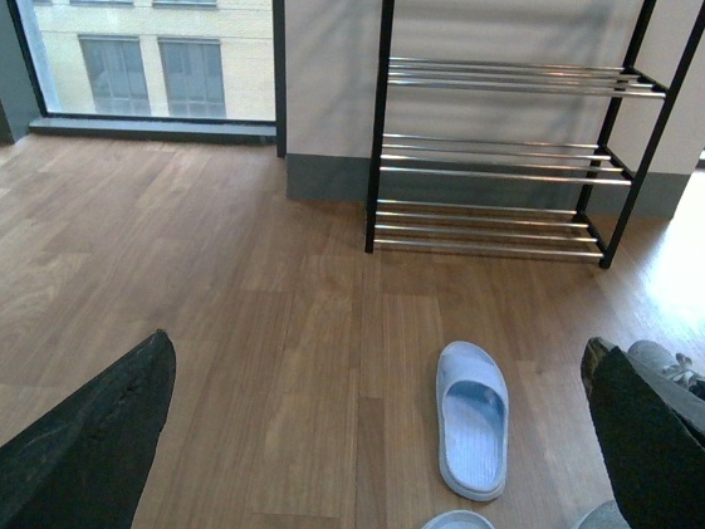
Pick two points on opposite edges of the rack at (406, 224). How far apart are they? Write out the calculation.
Actual size ~ 49.7 cm
Opposite edges: (377, 82), (676, 102)
Apparent size = sqrt((676 - 377)**2 + (102 - 82)**2) = 300 px
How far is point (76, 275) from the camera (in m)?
0.968
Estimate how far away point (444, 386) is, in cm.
72.3
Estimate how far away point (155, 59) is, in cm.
163.5
